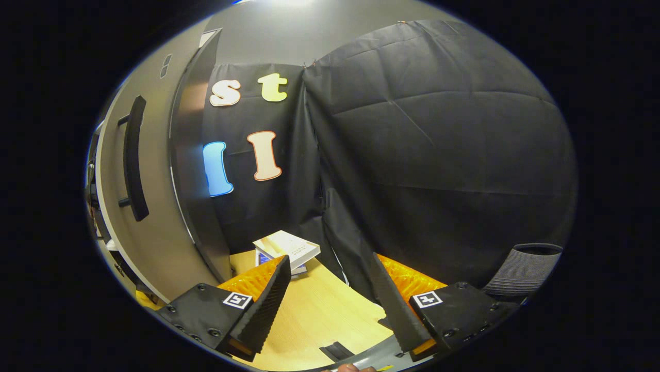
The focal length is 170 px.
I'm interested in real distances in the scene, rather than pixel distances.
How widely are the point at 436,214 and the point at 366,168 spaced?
350mm

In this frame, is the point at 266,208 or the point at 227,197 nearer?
the point at 227,197

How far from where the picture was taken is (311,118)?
87.5 centimetres

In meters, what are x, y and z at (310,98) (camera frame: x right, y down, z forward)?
(-0.124, -0.625, 0.845)

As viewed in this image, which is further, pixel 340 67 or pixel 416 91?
pixel 340 67

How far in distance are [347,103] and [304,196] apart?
1.965 ft

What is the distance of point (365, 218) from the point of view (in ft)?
2.49

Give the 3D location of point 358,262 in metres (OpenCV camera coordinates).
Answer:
(0.160, 0.467, 0.847)

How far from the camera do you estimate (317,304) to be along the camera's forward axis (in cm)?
41.3

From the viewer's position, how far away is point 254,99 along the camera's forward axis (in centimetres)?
72.5

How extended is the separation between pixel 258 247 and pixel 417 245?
663 millimetres

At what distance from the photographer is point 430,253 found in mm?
524

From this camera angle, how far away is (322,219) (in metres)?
0.97

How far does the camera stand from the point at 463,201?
0.40 metres

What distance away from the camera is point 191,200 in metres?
0.27

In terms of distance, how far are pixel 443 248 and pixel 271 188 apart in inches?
34.13

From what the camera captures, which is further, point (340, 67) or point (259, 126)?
point (259, 126)
